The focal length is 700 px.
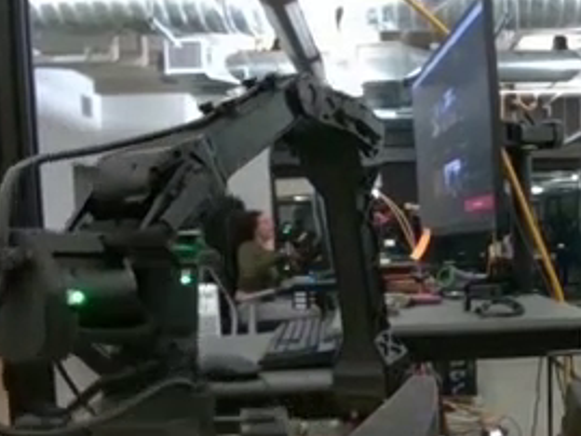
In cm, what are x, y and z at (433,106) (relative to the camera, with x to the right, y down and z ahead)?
(28.7, -22.3, 139.4)

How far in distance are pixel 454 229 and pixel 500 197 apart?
177 mm

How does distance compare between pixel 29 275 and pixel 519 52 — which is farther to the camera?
pixel 519 52

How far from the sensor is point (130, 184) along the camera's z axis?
50.0 cm

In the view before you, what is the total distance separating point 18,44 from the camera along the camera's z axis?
76.4cm

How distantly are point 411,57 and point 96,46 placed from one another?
6.241 ft

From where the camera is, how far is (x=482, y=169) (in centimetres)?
110.0

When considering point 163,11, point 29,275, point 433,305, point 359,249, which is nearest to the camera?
point 29,275

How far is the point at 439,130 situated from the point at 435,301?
1.092ft

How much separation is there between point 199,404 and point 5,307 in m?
0.128

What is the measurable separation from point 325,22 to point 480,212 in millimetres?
3497

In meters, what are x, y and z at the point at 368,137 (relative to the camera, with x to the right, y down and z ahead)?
(0.078, -0.078, 0.688)

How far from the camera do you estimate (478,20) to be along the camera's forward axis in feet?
3.743

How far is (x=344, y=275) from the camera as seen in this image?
2.342 ft

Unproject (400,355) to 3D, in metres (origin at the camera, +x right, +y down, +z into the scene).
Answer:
(0.117, 0.145, 0.727)

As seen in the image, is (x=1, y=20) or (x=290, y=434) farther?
(x=1, y=20)

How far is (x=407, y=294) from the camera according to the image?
1390 mm

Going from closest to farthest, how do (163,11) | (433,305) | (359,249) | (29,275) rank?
(29,275), (359,249), (433,305), (163,11)

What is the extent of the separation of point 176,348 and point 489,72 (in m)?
0.791

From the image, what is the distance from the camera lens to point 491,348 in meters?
1.043

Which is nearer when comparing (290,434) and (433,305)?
(290,434)

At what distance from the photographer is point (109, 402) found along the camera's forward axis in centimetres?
47.2

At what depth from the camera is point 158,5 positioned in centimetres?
404.4
